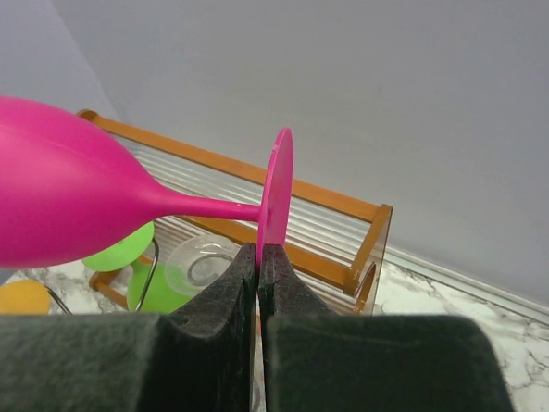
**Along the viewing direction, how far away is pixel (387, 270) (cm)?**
It's about 66.5 centimetres away.

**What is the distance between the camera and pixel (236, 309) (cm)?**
It's about 8.3 centimetres away.

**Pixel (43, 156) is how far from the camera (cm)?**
Roughly 14.1 centimetres.

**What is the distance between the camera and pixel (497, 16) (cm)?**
Estimated at 35.2 centimetres.

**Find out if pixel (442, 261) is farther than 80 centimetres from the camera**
No

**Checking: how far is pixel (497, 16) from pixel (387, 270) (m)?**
It comes to 0.438 metres.

